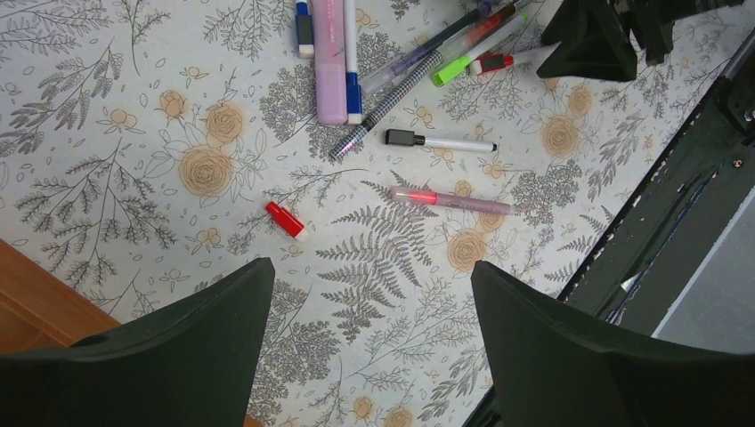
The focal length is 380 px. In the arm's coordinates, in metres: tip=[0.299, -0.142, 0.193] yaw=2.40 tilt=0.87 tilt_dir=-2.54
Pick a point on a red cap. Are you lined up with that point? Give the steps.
Red cap: at (281, 215)
Going straight down, the gripper lands at: (322, 232)
Error right in the image: about -0.033 m
Error up in the image: about 0.014 m
Image right, in the arm's axes = (cos(yaw), sin(yaw)) = (cos(2.40), sin(2.40)) = (-0.737, 0.675)
Image up, in the arm's axes = (-sin(yaw), cos(yaw)) = (-0.675, -0.737)
Move = error right * image right + error up * image up = -0.033 * (-0.737, 0.675) + 0.014 * (-0.675, -0.737) = (0.015, -0.033) m
Goal = tip + move = (0.299, -0.142) + (0.015, -0.033) = (0.314, -0.175) m
Distance to move = sqrt(0.015^2 + (-0.033)^2) = 0.036 m
Lined up (within 0.02 m)? 0.036 >= 0.02, so no
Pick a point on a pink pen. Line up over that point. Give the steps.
Pink pen: at (334, 33)
Going straight down, the gripper lands at: (322, 232)
Error right in the image: about 0.007 m
Error up in the image: about 0.158 m
Image right, in the arm's axes = (cos(yaw), sin(yaw)) = (cos(2.40), sin(2.40)) = (-0.737, 0.675)
Image up, in the arm's axes = (-sin(yaw), cos(yaw)) = (-0.675, -0.737)
Move = error right * image right + error up * image up = 0.007 * (-0.737, 0.675) + 0.158 * (-0.675, -0.737) = (-0.112, -0.112) m
Goal = tip + move = (0.299, -0.142) + (-0.112, -0.112) = (0.187, -0.254) m
Distance to move = sqrt((-0.112)^2 + (-0.112)^2) = 0.158 m
Lined up before moving (within 0.02 m)? 0.158 >= 0.02, so no
